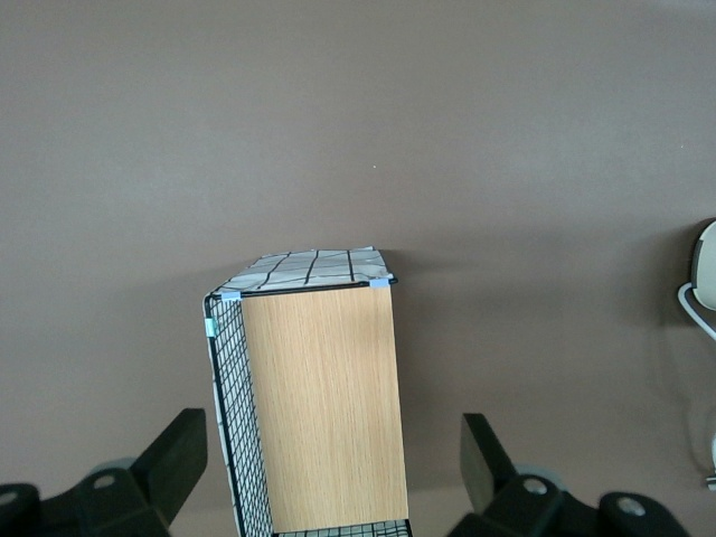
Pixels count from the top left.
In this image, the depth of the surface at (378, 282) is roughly 390 mm.
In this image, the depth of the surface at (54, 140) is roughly 550 mm.
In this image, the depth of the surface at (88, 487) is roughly 97 mm.
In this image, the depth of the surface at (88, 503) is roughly 91 mm.
